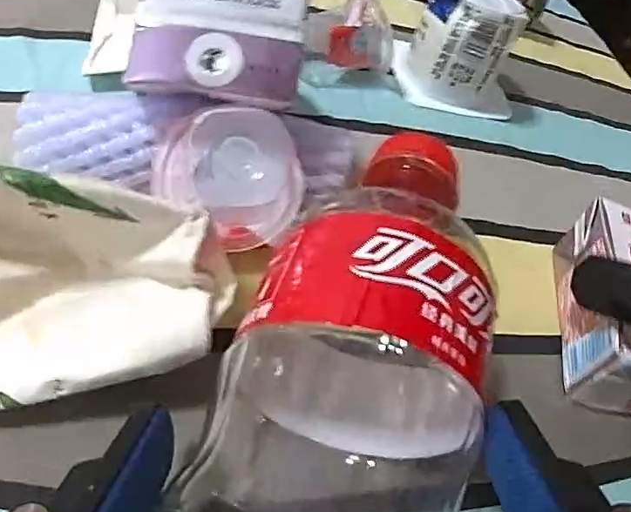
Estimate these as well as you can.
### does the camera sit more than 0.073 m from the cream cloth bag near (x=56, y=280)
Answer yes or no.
yes

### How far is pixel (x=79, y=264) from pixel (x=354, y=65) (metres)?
0.163 m

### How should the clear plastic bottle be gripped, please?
Gently around its body, without crushing it.

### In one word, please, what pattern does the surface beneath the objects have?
Striped

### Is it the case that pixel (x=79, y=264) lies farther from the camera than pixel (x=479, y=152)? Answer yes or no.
no

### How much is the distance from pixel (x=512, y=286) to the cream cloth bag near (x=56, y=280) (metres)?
0.153 m

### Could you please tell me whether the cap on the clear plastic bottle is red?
Yes, it is red.

